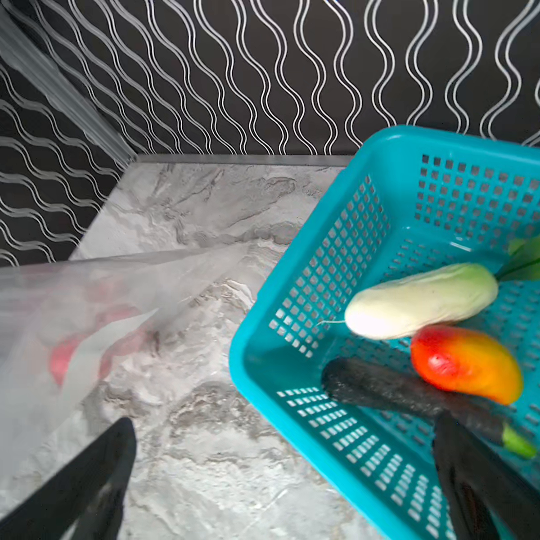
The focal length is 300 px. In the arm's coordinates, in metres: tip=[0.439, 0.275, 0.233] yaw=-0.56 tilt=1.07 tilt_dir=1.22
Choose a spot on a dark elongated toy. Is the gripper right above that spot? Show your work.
Dark elongated toy: at (396, 390)
Where the gripper would land: (357, 450)
Offset right in the image: about 0.031 m
Offset up in the image: about 0.041 m
Image right, in the arm's axes = (cos(yaw), sin(yaw)) = (cos(-0.56), sin(-0.56)) = (0.847, -0.531)
Image up, in the arm's axes = (-sin(yaw), cos(yaw)) = (0.531, 0.847)
Move = offset right * image right + offset up * image up = 0.031 * (0.847, -0.531) + 0.041 * (0.531, 0.847) = (0.048, 0.018) m
Goal = tip + move = (0.439, 0.275) + (0.048, 0.018) = (0.487, 0.293) m
Length of the move = sqrt(0.048^2 + 0.018^2) = 0.051 m
Lined up (within 0.02 m)? 0.051 >= 0.02, so no
